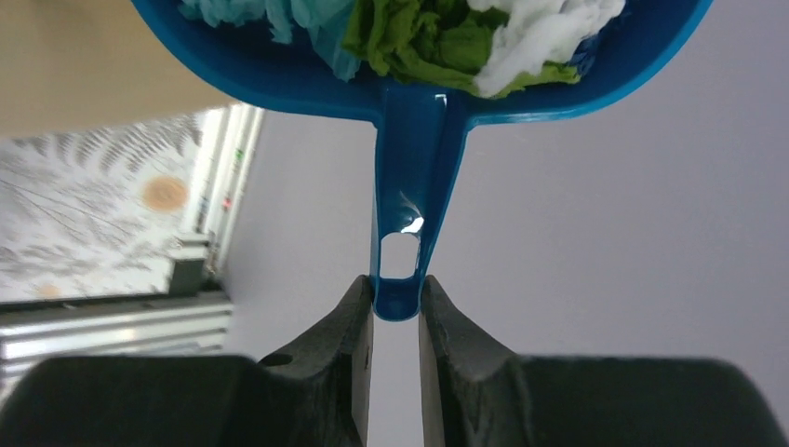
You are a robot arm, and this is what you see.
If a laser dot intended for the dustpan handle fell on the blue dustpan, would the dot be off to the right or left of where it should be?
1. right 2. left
2.
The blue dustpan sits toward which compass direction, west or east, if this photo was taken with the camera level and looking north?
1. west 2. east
1.
